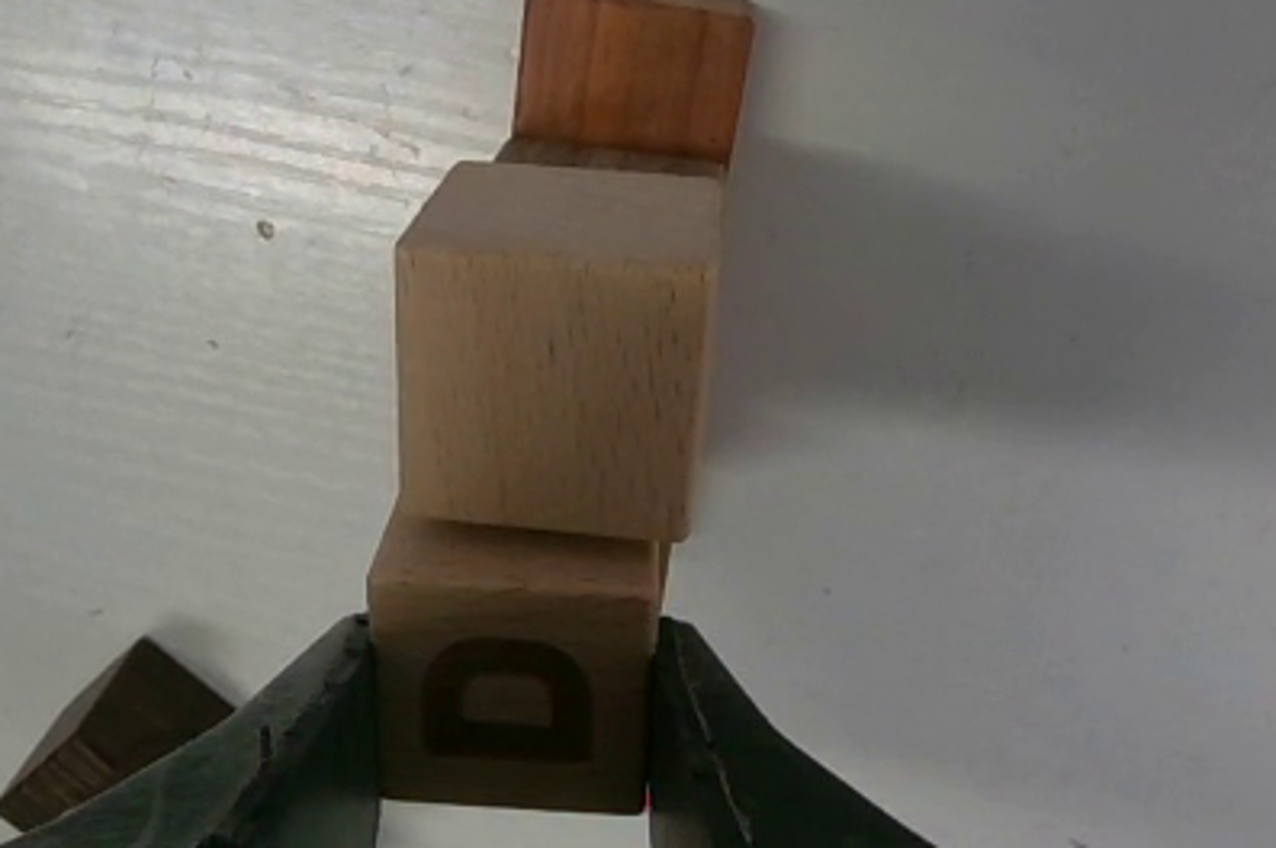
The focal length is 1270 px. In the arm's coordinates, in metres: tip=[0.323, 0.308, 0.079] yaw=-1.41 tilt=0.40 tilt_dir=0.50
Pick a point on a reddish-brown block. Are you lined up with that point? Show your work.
Reddish-brown block: at (631, 65)
Where the gripper would land: (516, 647)
Gap right in the image ≈ 0.007 m
Gap up in the image ≈ 0.059 m
Image right, in the arm's axes = (cos(yaw), sin(yaw)) = (cos(-1.41), sin(-1.41)) = (0.160, -0.987)
Image up, in the arm's axes = (-sin(yaw), cos(yaw)) = (0.987, 0.160)
Move = gap right × image right + gap up × image up = 0.007 × (0.160, -0.987) + 0.059 × (0.987, 0.160) = (0.059, 0.003) m
Goal = tip + move = (0.323, 0.308) + (0.059, 0.003) = (0.382, 0.311) m
Length of the move = √(0.059² + 0.003²) = 0.059 m
Lined up (within 0.02 m)? 0.059 ≥ 0.02, so no
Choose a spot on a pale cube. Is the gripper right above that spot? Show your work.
Pale cube: at (560, 348)
Where the gripper would land: (516, 647)
Gap right in the image ≈ 0.007 m
Gap up in the image ≈ 0.042 m
Image right, in the arm's axes = (cos(yaw), sin(yaw)) = (cos(-1.41), sin(-1.41)) = (0.160, -0.987)
Image up, in the arm's axes = (-sin(yaw), cos(yaw)) = (0.987, 0.160)
Move = gap right × image right + gap up × image up = 0.007 × (0.160, -0.987) + 0.042 × (0.987, 0.160) = (0.043, 0.000) m
Goal = tip + move = (0.323, 0.308) + (0.043, 0.000) = (0.366, 0.308) m
Length of the move = √(0.043² + 0.000²) = 0.043 m
Lined up (within 0.02 m)? 0.043 ≥ 0.02, so no
